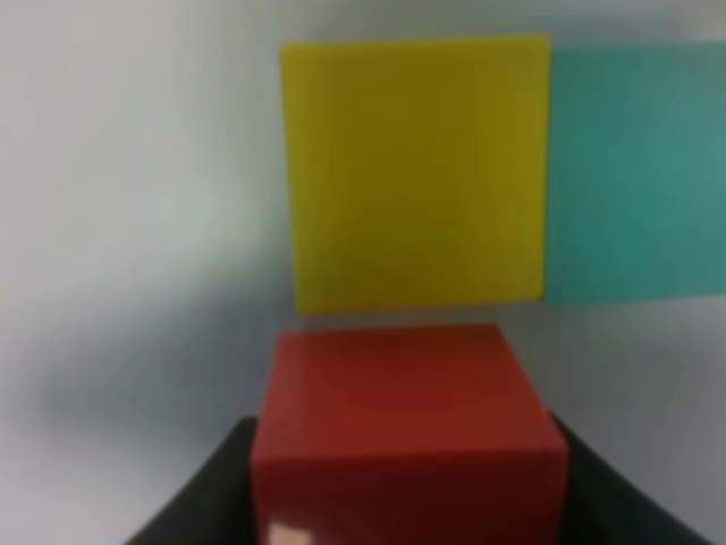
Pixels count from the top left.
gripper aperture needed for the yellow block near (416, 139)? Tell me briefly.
Maybe 0.044 meters.
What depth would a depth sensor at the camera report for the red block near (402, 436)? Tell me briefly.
It's roughly 0.100 meters from the lens.
